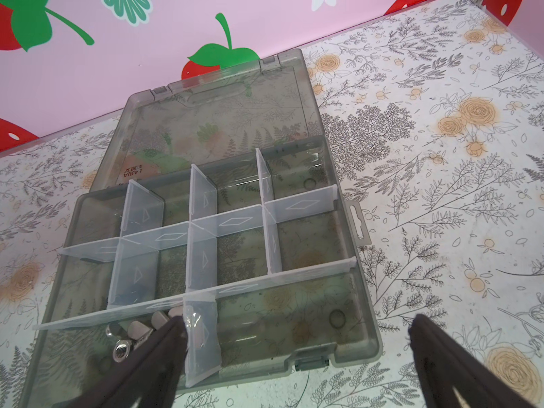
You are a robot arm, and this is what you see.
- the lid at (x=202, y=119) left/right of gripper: Left
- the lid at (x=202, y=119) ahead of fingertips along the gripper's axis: 313mm
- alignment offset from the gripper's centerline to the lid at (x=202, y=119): Left: 148mm, up: 29mm
